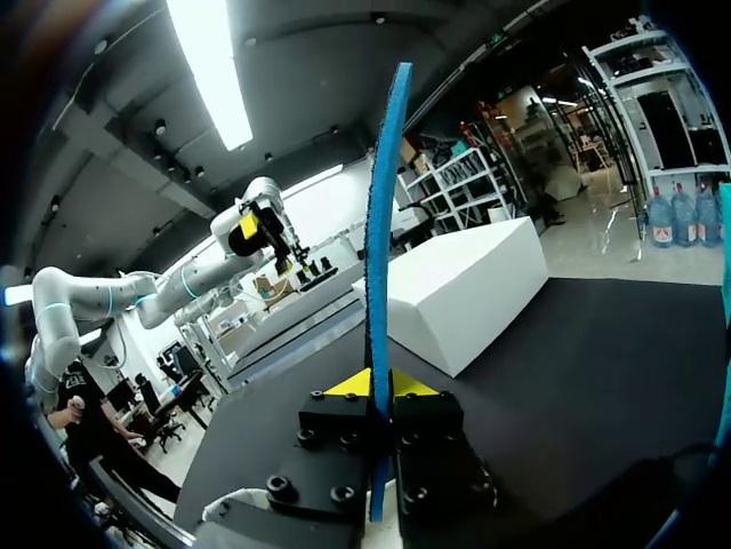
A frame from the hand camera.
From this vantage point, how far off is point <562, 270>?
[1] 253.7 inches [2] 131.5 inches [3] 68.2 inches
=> [3] 68.2 inches
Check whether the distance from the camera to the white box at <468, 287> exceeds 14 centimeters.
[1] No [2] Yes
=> [2] Yes
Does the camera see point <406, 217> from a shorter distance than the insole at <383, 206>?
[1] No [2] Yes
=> [1] No
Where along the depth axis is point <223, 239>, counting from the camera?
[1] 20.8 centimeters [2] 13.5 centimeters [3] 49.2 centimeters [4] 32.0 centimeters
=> [3] 49.2 centimeters
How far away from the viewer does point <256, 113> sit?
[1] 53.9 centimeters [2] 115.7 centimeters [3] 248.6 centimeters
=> [3] 248.6 centimeters
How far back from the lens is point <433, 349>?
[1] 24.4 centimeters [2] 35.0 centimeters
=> [2] 35.0 centimeters
